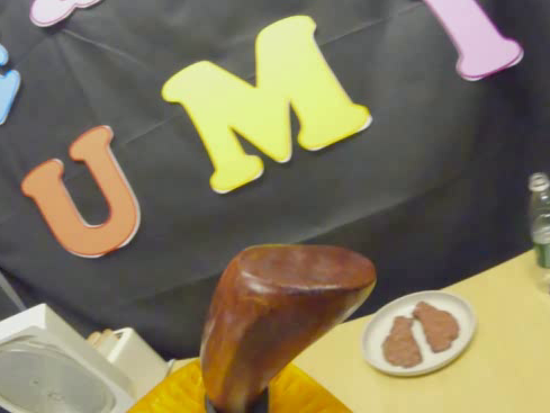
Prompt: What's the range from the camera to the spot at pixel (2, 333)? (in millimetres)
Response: The camera is 320mm from the spot at pixel (2, 333).

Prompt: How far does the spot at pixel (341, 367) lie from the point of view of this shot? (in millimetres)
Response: The depth is 594mm.

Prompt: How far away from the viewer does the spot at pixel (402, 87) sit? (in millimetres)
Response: Somewhere near 667mm.

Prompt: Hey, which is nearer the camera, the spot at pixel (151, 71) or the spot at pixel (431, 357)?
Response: I'd say the spot at pixel (431, 357).

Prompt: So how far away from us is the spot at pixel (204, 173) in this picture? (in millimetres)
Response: Its depth is about 773mm.

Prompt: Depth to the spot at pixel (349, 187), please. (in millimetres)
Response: Looks like 733mm.

